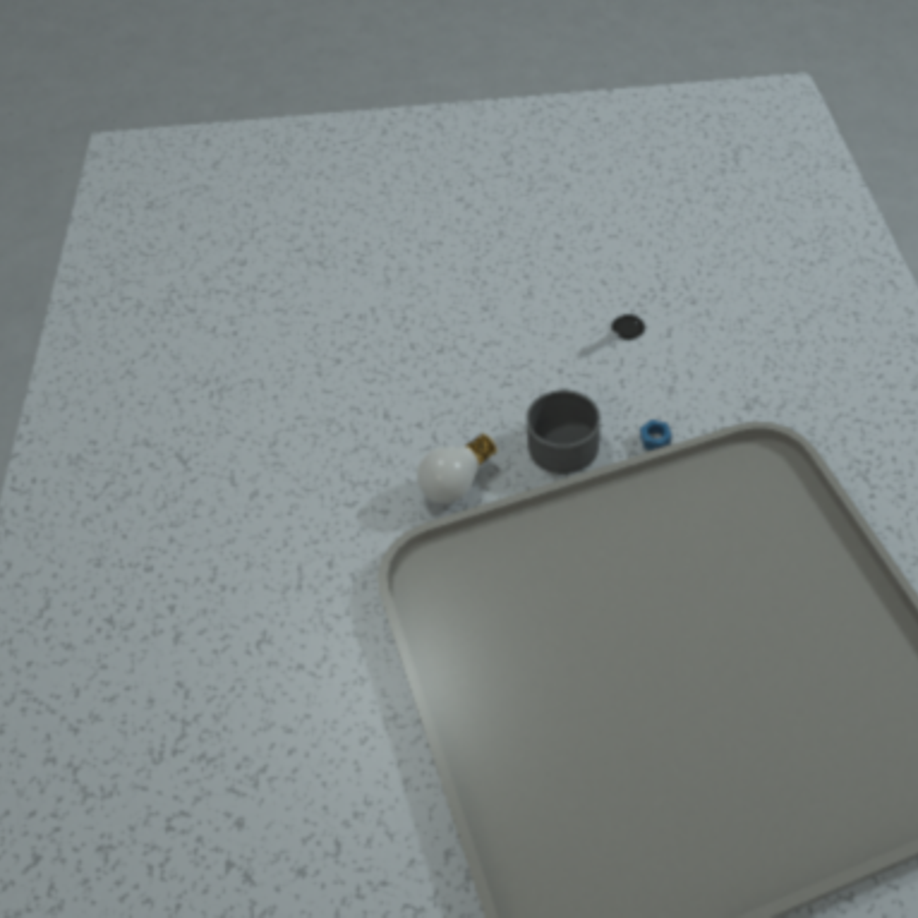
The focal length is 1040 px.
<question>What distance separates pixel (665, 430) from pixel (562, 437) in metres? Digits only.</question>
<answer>0.07</answer>
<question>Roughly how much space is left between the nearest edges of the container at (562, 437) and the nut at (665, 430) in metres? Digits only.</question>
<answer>0.03</answer>
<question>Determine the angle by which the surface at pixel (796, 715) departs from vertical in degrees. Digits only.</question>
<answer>90</answer>
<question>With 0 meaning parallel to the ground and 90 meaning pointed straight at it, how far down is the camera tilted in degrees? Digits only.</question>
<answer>51</answer>
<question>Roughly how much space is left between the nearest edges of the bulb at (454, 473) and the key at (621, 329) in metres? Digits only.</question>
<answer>0.11</answer>
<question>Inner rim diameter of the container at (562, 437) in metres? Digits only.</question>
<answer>0.05</answer>
